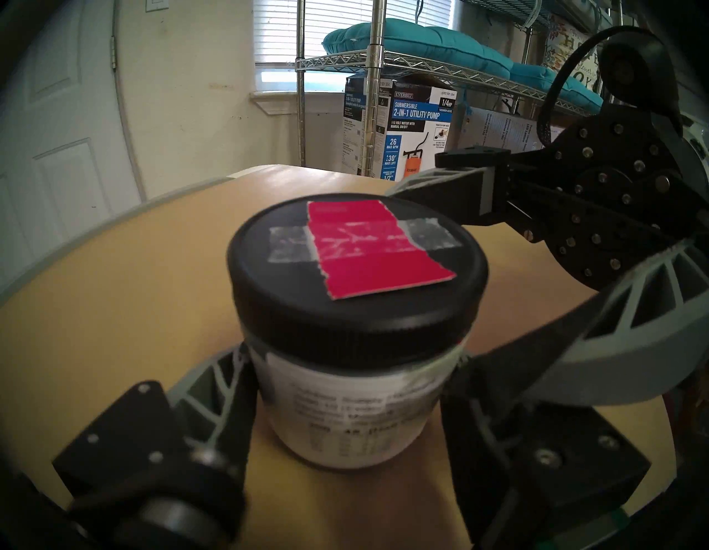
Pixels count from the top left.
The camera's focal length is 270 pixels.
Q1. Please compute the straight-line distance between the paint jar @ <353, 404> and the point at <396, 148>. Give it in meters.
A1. Approximately 0.672 m.

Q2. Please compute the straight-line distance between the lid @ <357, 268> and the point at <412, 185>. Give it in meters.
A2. Approximately 0.076 m.

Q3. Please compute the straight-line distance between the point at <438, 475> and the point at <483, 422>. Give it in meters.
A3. Approximately 0.052 m.

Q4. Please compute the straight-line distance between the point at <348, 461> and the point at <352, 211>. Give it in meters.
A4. Approximately 0.084 m.

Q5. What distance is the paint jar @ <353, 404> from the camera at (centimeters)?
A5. 6.7 cm.

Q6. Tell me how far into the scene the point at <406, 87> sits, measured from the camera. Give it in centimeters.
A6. The depth is 56.3 cm.

